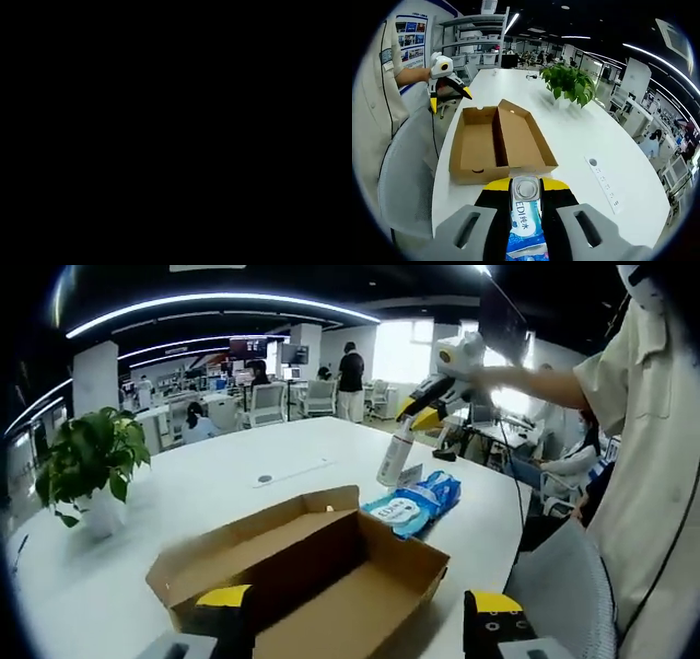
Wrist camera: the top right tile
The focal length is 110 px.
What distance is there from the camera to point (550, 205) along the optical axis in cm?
6.3

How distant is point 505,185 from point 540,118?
1.728 ft

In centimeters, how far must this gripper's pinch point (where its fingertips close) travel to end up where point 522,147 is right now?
23.3

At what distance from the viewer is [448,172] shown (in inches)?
11.45

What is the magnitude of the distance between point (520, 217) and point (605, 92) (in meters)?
5.351

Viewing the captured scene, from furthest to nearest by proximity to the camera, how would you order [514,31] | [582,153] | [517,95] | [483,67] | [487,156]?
1. [514,31]
2. [483,67]
3. [517,95]
4. [582,153]
5. [487,156]

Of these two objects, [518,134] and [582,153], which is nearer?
[518,134]

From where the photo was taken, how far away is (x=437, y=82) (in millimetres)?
255

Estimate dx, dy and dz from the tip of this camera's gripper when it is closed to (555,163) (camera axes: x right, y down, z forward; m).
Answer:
(0.078, 0.056, 0.213)

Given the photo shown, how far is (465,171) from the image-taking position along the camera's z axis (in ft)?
0.741

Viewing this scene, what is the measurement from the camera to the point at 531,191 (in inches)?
3.84

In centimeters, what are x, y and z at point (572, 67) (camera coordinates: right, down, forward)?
(28.0, -37.4, 58.8)

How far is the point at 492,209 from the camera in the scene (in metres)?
0.056

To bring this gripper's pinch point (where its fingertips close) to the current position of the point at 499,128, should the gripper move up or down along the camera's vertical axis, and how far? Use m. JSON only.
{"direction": "up", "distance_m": 0.057}

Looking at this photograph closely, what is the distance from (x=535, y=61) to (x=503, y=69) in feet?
15.471

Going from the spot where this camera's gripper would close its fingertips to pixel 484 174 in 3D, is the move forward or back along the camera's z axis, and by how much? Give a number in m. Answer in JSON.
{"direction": "forward", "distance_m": 0.124}

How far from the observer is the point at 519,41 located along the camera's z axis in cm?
520.1

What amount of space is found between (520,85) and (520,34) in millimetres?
6338

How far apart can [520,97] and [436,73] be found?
58.5cm

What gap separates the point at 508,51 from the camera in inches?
195.32

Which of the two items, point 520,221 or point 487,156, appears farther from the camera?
point 487,156

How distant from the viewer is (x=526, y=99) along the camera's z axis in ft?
2.529

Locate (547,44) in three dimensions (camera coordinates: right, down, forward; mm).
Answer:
(1218, -4898, 5287)

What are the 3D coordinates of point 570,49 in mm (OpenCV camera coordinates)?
(2524, -4571, 5105)

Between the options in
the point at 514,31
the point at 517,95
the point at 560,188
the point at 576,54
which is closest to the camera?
the point at 560,188

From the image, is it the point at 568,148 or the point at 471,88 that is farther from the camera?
the point at 471,88

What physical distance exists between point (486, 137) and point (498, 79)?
2.817 ft
